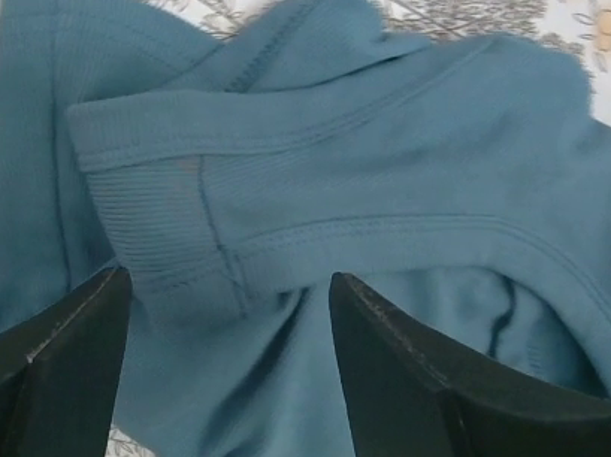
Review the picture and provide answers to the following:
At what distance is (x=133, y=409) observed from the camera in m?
0.19

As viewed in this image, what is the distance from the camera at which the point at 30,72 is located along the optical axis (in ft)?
0.55

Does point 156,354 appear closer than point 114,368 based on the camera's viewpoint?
No

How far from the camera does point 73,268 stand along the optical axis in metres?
0.19

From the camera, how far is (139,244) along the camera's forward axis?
0.17m

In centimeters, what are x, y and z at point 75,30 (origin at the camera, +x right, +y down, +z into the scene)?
(-6.9, -6.0, 16.8)

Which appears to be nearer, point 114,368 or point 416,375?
point 416,375

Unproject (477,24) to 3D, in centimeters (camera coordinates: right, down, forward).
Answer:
(6.5, -7.8, 23.1)

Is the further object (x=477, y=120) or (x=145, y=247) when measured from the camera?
(x=477, y=120)

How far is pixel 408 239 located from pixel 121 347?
96mm

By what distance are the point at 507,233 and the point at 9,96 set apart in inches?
6.93

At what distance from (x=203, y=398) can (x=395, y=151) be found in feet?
0.33

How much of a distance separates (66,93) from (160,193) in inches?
1.75

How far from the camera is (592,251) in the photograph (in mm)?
231

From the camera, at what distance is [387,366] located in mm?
99

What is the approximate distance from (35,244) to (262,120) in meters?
0.08

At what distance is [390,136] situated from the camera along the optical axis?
189 mm

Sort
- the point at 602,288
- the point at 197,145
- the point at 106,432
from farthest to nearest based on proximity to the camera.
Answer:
the point at 602,288 > the point at 197,145 > the point at 106,432

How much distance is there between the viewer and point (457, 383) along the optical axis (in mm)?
82

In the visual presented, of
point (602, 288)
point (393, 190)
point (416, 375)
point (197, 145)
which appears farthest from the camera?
point (602, 288)

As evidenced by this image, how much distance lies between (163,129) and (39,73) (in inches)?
1.66

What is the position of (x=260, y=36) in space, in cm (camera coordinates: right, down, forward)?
(-1.5, -6.2, 18.7)

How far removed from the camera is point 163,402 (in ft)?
0.63
